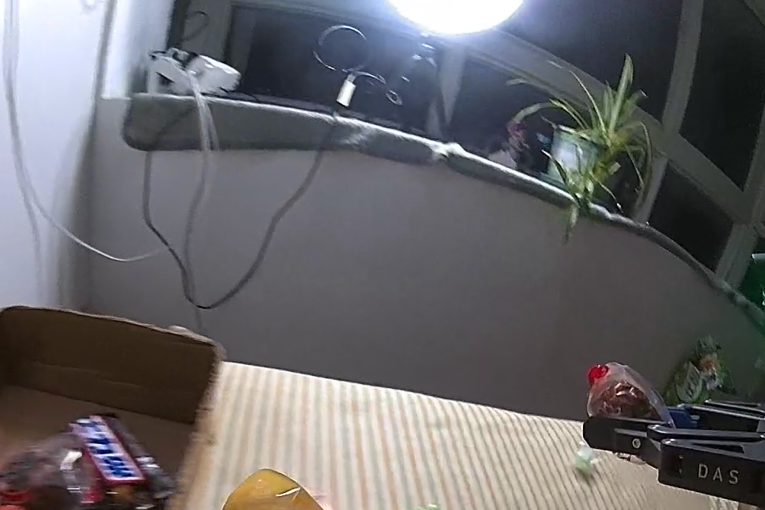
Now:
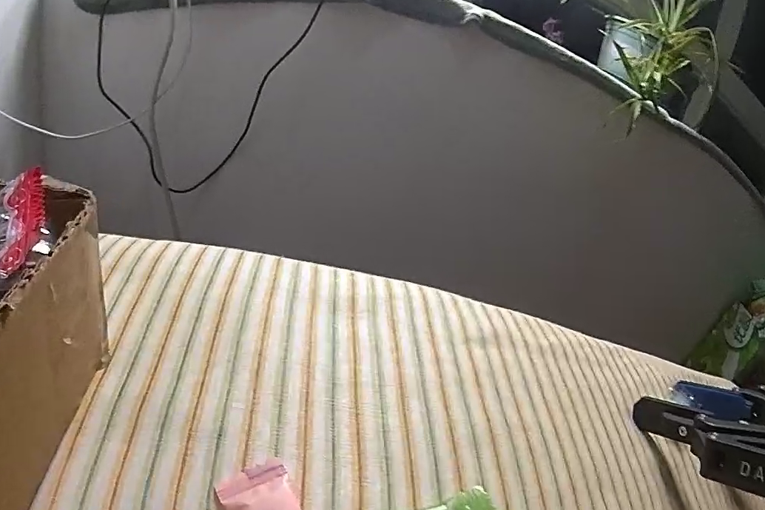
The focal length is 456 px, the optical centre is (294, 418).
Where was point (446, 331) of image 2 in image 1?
[414, 419]
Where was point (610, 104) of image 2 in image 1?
[554, 213]
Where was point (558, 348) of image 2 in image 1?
[493, 424]
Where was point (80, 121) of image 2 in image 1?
[125, 243]
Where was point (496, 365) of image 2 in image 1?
[446, 438]
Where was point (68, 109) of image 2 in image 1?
[113, 230]
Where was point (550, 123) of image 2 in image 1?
[505, 236]
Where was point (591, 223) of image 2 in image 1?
[546, 314]
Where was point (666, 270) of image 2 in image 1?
[617, 343]
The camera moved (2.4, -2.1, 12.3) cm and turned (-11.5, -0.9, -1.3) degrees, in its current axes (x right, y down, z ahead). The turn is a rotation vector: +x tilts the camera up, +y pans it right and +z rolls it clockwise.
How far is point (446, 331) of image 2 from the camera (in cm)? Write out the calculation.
In image 1: (414, 419)
Lens distortion: too large to triangulate
Depth ≈ 20.9 cm
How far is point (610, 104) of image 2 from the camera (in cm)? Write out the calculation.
In image 1: (554, 213)
Lens distortion: too large to triangulate
Depth ≈ 36.2 cm
